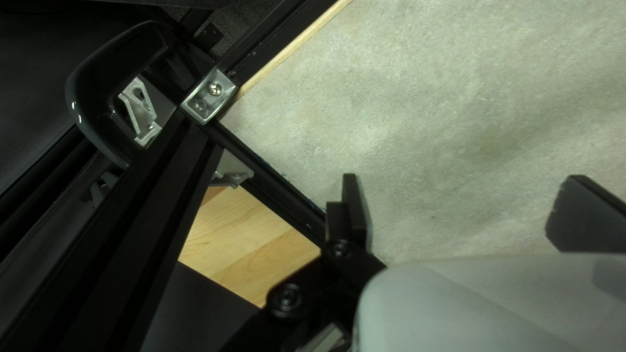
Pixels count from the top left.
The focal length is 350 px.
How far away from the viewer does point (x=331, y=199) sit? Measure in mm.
Approximately 296 mm
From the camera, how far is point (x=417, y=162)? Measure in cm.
Approximately 27 cm
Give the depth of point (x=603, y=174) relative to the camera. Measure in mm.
Approximately 277 mm
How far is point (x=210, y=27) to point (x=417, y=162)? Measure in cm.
Approximately 100 cm
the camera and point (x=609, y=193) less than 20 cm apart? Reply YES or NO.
YES
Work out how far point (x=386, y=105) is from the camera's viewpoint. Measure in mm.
Approximately 241 mm
